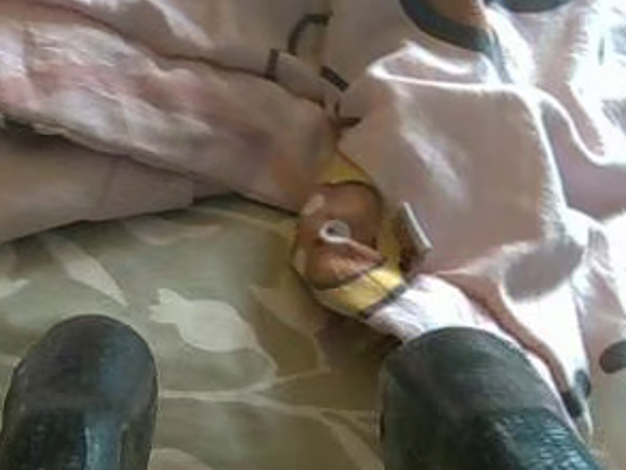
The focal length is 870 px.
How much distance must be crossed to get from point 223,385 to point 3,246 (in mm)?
99

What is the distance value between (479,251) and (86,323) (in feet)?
0.822

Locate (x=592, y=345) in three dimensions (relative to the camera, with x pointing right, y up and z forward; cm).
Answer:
(10.2, -4.1, 33.1)

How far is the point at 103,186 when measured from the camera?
1.077 feet

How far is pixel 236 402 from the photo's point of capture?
0.304 m

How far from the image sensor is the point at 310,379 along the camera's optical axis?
0.312 meters

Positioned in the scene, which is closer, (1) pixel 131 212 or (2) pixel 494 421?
(2) pixel 494 421

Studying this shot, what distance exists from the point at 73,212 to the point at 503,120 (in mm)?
169

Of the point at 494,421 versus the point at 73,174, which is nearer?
the point at 494,421

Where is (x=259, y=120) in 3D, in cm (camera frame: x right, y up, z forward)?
(-2.4, 4.7, 36.1)

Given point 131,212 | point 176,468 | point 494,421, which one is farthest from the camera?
point 131,212

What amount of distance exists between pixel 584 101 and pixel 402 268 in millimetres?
142

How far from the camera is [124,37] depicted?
34.0 cm

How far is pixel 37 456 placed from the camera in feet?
0.219

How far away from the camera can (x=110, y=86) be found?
1.074 ft

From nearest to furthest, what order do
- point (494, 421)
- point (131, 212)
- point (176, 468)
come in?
point (494, 421), point (176, 468), point (131, 212)

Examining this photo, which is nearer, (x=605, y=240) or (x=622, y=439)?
(x=622, y=439)

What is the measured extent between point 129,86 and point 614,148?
0.697 feet

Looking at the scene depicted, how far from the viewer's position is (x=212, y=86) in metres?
0.351

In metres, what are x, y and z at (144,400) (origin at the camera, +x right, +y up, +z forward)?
(-0.018, -0.017, 0.087)

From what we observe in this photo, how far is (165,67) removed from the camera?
0.346 meters

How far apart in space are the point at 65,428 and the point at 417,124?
0.926ft

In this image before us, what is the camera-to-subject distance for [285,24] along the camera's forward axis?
0.370 metres
